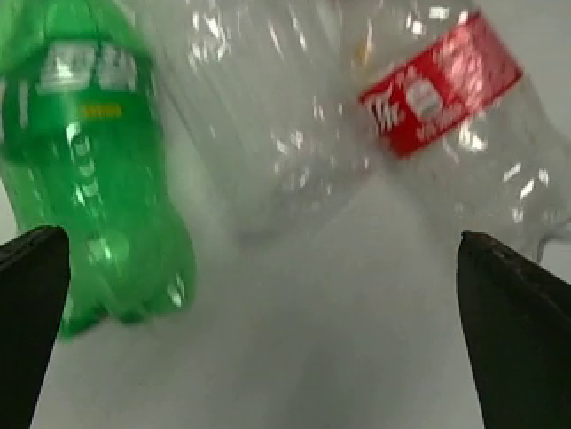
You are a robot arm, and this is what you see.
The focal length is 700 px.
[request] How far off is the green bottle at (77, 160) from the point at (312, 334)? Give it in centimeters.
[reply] 13.6 cm
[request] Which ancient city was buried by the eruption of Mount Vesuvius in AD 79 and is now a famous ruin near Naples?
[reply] Pompeii
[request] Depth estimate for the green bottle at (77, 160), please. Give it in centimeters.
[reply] 22.3 cm
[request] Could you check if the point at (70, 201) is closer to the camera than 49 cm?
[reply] yes
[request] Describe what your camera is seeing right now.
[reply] Three plastic bottles, one of them green and the others clear, lie on a pale grey surface, with dark gripper fingers at the left and right edges.
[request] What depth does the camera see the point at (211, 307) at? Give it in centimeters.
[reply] 29.9 cm
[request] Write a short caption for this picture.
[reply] Plastic bottles lying on a pale surface in front of a gripper.
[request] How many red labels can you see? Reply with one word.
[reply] One
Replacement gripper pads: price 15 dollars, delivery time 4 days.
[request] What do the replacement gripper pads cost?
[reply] The replacement gripper pads cost 15 dollars.
